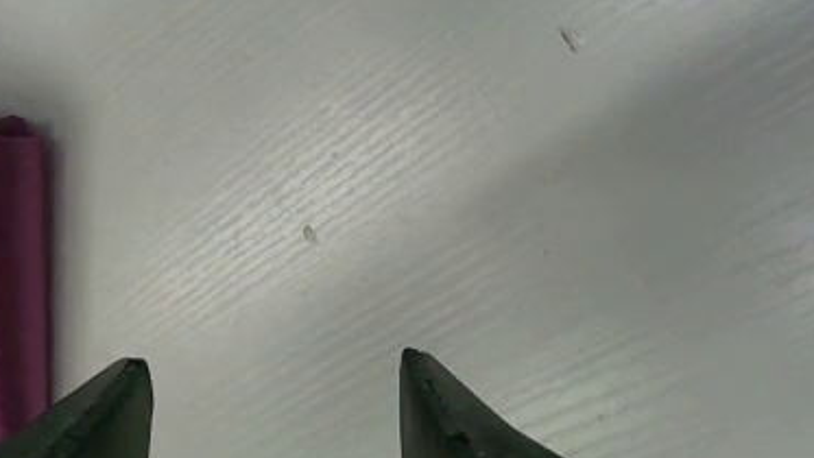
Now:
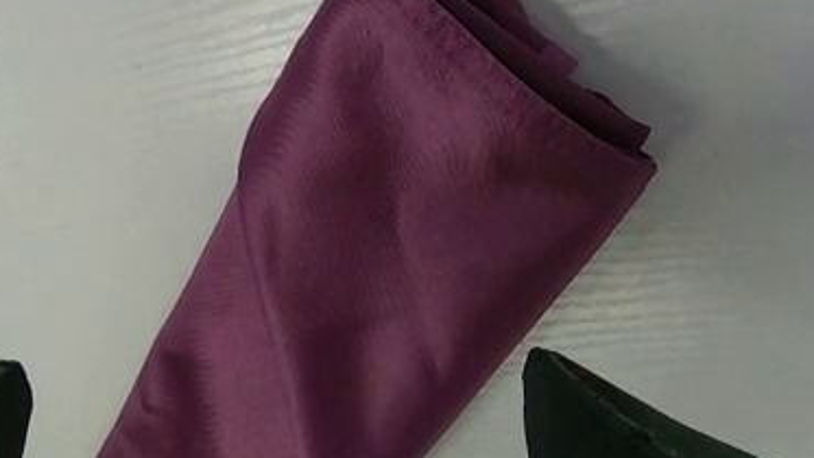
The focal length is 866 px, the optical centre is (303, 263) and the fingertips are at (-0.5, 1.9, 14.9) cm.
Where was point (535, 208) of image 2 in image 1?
out of view
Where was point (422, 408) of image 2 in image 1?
[1, 390]
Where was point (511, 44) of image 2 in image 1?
out of view
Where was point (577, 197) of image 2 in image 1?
out of view
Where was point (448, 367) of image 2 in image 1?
out of view
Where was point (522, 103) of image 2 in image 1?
out of view
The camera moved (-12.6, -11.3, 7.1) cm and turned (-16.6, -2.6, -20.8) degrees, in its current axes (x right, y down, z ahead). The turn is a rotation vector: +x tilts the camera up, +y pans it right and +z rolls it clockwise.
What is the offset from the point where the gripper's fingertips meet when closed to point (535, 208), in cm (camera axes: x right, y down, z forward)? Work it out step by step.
Same point in image 1: out of view, so can't triangulate
Estimated depth ~ 19.3 cm
Right of the camera = (x - centre x) * depth / focal length = (535 - 303) * 19.3 / 866 = 5.2 cm
Down from the camera = (y - centre y) * depth / focal length = (208 - 263) * 19.3 / 866 = -1.2 cm
Offset = (right, down, depth) - fingertips = (5.2, -1.2, 19.3) - (-0.5, 1.9, 14.9) = (5.7, -3.1, 4.4) cm
Would the fingertips close on that exact spot? no
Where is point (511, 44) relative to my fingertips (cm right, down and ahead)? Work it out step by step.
Same point in image 1: out of view, so can't triangulate
Estimated depth ~ 18.9 cm
Right of the camera = (x - centre x) * depth / focal length = (511 - 303) * 18.9 / 866 = 4.5 cm
Down from the camera = (y - centre y) * depth / focal length = (44 - 263) * 18.9 / 866 = -4.8 cm
Offset = (right, down, depth) - fingertips = (4.5, -4.8, 18.9) - (-0.5, 1.9, 14.9) = (5.0, -6.7, 4.0) cm
Would the fingertips close on that exact spot? no
